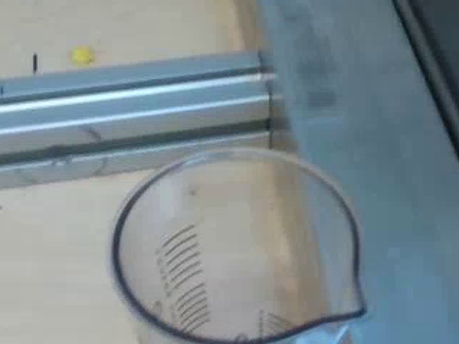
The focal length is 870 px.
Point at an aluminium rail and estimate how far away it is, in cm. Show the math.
Position in the image: (20, 115)
Edge pixels: (24, 77), (37, 183)
Span in the image = √((37 − 24)² + (183 − 77)²) = 107 px
Actual span ≈ 4.0 cm
Depth = focal length × actual span / span in the image = 870 × 4.0 / 107 = 32.5 cm
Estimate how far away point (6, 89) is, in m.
0.327
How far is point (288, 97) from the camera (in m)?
0.295
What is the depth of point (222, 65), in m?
0.335
